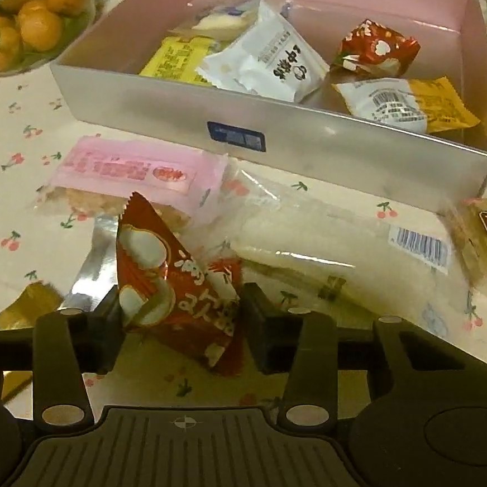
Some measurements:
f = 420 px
Operator: If this photo were printed and then turned round through a half circle, which side would the red packet seen at 165,294 be on, left or right?
Robot: Right.
Operator: If a sheet were pulled sideways across the picture so it covered the white packet seen at 271,62 before the red packet seen at 165,294, which side would it come from, right or left?
Robot: Right.
Operator: Looking from the camera, where would a wedge on the white packet seen at 271,62 stop it from drifting sideways into the yellow packet seen at 416,105, left or right?
Robot: Right.
